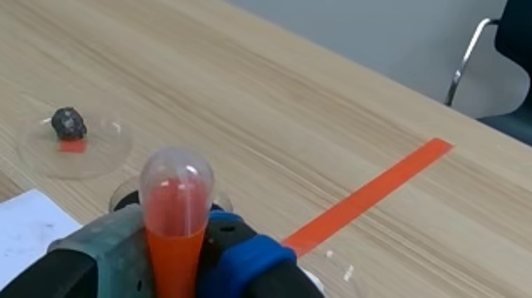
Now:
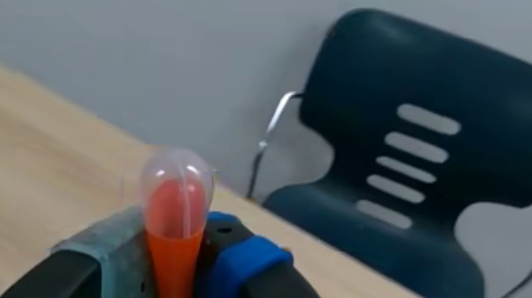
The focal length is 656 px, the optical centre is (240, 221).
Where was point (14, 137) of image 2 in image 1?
[243, 62]
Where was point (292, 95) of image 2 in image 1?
[488, 22]
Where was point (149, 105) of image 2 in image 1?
[337, 42]
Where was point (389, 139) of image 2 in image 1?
out of view
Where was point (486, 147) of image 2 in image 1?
out of view
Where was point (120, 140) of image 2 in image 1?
[338, 62]
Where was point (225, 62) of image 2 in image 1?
out of view
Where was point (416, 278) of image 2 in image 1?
out of view
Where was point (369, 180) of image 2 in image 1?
out of view
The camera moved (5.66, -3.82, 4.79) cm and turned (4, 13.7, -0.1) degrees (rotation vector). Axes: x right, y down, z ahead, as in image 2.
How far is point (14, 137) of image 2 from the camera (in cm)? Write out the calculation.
Match in image 1: (243, 62)
Lens distortion: small
Corrected for the turn = (243, 62) rotated by (-4, -13.7, 0.1) degrees = (85, 106)
Disparity in x = 85 − 14 = 71 px
Pixels from centre = 85 − 240 = -155 px
Depth = (focal length × move right − pixels from centre × move ahead) ÷ disparity = (656 × 5.66 − (-155) × 4.79) ÷ 71 = (3712.96 − (-742.45)) ÷ 71 = 4455.41 ÷ 71 = 62.8 cm
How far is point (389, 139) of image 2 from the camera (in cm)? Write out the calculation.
Match in image 1: out of view, so can't triangulate
Estimated depth ≈ 117.7 cm
